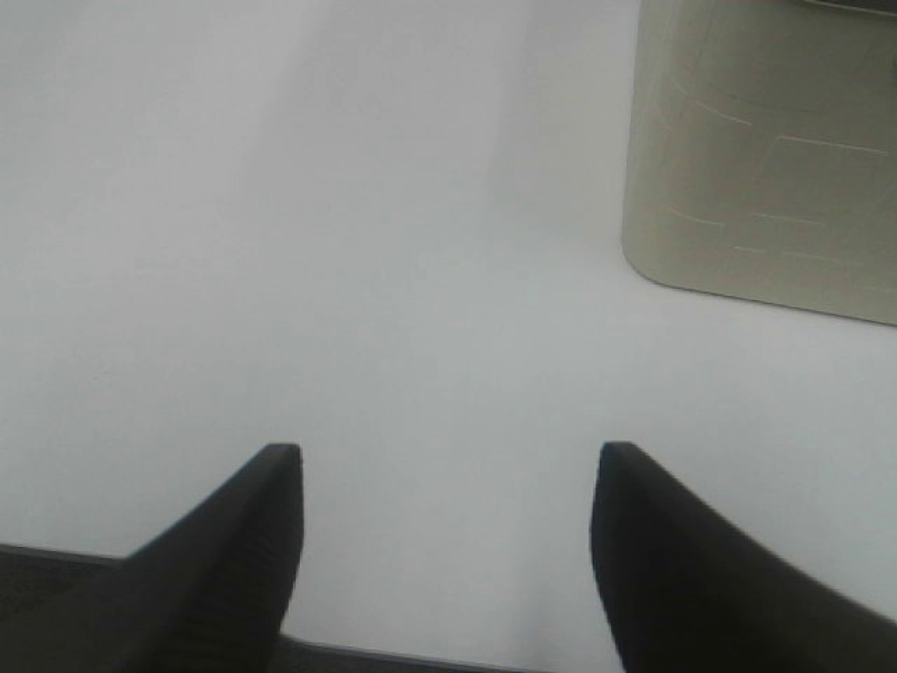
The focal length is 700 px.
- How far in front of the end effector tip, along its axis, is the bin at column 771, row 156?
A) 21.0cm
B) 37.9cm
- A
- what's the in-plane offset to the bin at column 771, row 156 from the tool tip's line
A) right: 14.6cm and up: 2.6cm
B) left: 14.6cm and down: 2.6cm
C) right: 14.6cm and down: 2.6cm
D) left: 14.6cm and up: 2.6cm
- A
